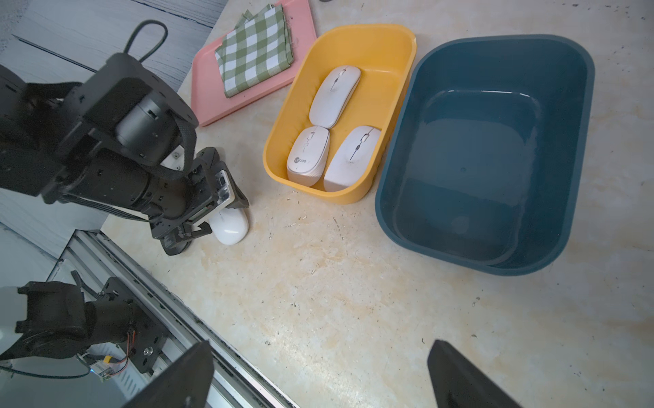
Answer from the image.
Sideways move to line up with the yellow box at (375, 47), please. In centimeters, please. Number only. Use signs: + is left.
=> -7.6
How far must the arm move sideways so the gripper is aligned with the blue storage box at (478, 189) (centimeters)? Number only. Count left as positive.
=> -18.3
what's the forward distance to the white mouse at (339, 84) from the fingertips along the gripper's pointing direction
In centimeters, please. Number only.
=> 33.3
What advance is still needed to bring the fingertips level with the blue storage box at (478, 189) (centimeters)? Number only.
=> 19.5
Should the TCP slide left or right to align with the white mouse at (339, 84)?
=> right
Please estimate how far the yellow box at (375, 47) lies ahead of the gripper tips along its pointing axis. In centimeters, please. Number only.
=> 34.9
